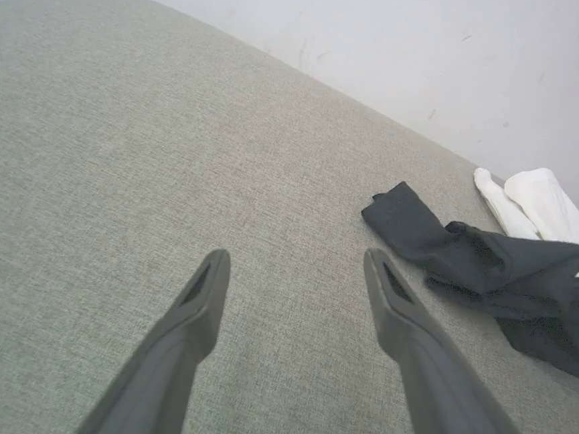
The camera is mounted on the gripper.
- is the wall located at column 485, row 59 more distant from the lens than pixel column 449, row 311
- yes
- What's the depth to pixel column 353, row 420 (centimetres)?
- Close to 16.3 cm.
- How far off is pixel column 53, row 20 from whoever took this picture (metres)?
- It's 0.305 m away.
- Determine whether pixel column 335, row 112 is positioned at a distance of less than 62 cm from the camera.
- yes
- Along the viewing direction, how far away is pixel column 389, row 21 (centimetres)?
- Estimated at 51.8 cm.
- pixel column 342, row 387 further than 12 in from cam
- no
